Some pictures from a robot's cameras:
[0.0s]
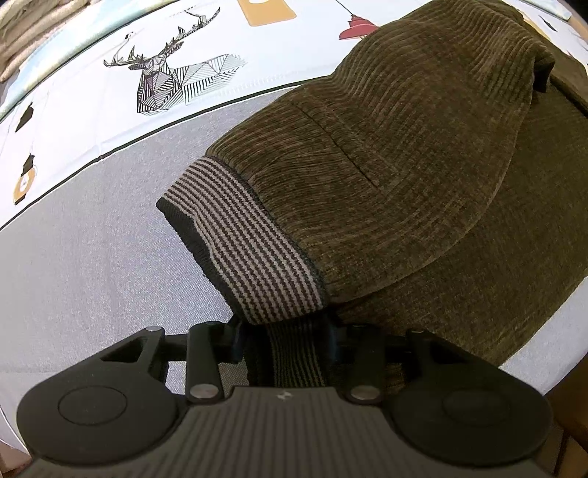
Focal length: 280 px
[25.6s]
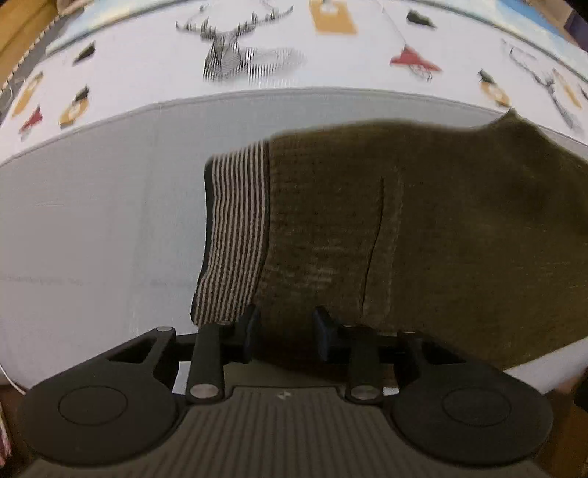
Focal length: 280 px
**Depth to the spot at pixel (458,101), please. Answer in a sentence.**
From the lens, the spot at pixel (458,101) is about 262 millimeters away.

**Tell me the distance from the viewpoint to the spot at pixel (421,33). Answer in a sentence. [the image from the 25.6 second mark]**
The spot at pixel (421,33) appears at a camera distance of 306 millimeters.

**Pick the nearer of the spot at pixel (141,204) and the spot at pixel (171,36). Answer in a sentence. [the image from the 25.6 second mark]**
Checking the spot at pixel (141,204) against the spot at pixel (171,36), the one with less depth is the spot at pixel (141,204).

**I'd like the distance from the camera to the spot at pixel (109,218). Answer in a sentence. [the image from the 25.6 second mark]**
Seen from the camera, the spot at pixel (109,218) lies at a depth of 230 millimeters.

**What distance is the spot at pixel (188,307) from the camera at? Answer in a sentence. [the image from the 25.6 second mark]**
The spot at pixel (188,307) sits 207 millimeters from the camera.

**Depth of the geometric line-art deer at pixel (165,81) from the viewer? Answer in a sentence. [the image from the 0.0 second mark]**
In camera coordinates, the geometric line-art deer at pixel (165,81) has a depth of 247 millimeters.

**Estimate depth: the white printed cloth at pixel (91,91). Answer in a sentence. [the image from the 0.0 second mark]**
Looking through the camera, the white printed cloth at pixel (91,91) is about 263 millimeters away.

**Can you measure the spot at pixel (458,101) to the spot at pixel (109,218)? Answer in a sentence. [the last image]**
The 3D distance between the spot at pixel (458,101) and the spot at pixel (109,218) comes to 423 millimeters.

